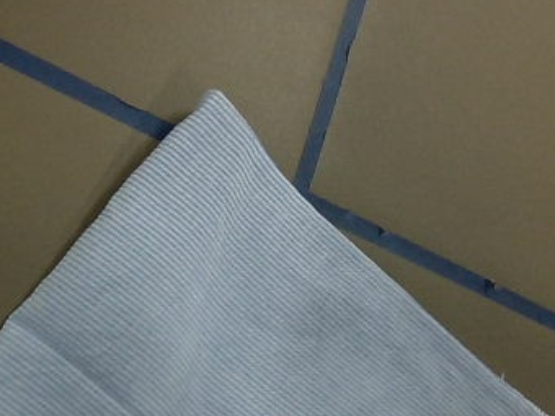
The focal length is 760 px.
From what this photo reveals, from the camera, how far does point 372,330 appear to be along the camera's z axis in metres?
0.379

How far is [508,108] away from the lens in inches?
17.92

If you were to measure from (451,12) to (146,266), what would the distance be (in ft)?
0.767

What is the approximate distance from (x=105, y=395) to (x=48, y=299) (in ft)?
0.156

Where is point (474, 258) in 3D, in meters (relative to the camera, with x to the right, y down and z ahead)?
(0.107, 0.028, 0.429)

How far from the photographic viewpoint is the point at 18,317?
297mm

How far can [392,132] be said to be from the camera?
0.414m

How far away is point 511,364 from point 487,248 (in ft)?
0.215

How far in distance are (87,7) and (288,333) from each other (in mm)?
174

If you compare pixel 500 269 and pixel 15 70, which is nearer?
pixel 15 70

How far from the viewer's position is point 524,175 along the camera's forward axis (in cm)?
45.5

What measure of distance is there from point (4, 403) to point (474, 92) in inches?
11.91

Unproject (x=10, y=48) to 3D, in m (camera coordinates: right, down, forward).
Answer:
(-0.114, -0.069, 0.325)

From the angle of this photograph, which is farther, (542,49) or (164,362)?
(542,49)

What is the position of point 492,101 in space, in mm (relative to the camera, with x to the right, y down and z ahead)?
(119, -58, 450)

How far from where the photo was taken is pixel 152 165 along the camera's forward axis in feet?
1.093

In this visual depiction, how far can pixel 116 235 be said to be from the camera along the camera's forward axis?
322 millimetres

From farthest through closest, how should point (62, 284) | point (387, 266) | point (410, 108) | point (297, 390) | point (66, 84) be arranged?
point (410, 108), point (387, 266), point (297, 390), point (66, 84), point (62, 284)

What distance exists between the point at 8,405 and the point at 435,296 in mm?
226

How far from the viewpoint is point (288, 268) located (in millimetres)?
357

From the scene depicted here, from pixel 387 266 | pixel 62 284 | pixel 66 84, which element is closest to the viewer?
pixel 62 284

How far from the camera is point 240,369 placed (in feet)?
1.123

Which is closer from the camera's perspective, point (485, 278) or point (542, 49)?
point (485, 278)
